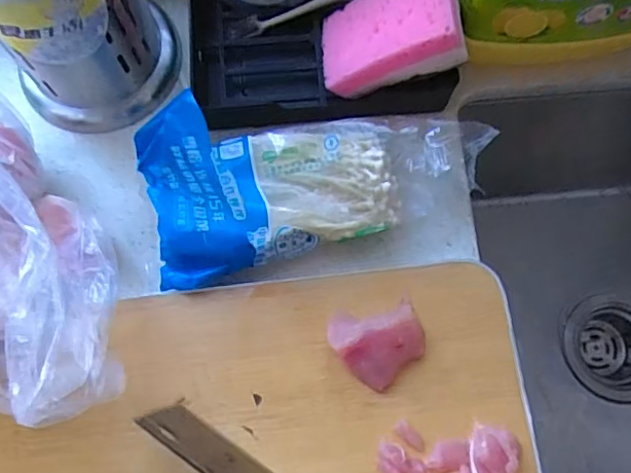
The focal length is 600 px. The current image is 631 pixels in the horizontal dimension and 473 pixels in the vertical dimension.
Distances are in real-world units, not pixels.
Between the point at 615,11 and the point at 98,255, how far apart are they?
1.176 ft

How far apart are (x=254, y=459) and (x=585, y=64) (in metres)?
0.366

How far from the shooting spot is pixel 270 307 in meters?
0.392

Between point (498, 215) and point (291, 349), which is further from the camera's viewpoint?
point (498, 215)

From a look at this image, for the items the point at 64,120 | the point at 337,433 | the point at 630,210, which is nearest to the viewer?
the point at 337,433

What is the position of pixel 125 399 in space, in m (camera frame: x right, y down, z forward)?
(-0.119, 0.102, 0.377)

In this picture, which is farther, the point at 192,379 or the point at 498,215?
the point at 498,215

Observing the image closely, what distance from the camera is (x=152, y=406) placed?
37.8cm

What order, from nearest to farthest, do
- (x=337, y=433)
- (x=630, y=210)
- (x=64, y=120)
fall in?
(x=337, y=433) < (x=64, y=120) < (x=630, y=210)

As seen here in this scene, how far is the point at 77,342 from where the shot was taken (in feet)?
1.034

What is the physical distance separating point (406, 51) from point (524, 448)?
0.840 feet

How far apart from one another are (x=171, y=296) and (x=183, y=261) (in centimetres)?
2.8

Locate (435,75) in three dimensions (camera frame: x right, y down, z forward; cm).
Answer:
(8.0, -10.7, 40.2)

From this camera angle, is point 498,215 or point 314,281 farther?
point 498,215

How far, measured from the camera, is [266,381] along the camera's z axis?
38.3 centimetres

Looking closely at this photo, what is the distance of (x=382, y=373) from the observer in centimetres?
37.6

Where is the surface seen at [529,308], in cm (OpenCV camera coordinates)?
(22.2, 7.5, 62.5)

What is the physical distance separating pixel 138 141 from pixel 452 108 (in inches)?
8.93

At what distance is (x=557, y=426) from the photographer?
23.41 inches

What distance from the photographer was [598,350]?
2.165 ft

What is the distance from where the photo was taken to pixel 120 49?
1.300 ft

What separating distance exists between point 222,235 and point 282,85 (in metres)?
0.139

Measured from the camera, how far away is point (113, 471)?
36.7 cm
